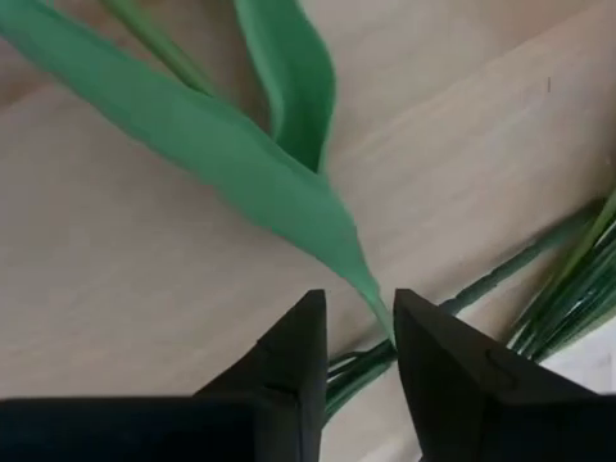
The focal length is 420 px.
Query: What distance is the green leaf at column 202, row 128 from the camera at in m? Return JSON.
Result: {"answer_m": 0.080}
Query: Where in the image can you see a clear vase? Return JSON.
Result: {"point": null}
